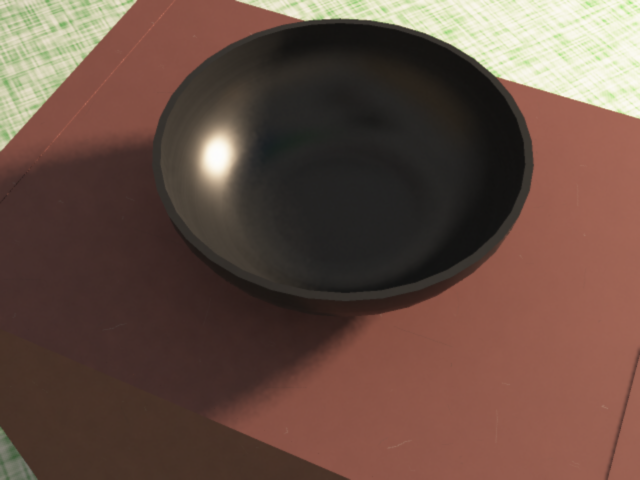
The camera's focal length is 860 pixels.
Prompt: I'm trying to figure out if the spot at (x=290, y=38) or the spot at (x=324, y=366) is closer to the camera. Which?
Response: the spot at (x=324, y=366)

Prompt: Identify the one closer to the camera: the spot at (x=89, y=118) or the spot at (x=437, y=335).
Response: the spot at (x=437, y=335)

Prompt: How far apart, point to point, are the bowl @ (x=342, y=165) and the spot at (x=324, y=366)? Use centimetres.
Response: approx. 9.2 cm

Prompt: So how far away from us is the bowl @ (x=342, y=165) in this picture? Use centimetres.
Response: approx. 35.9 cm

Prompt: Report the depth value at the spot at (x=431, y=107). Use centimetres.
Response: approx. 35.8 cm

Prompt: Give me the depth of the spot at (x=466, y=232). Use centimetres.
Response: approx. 32.5 cm

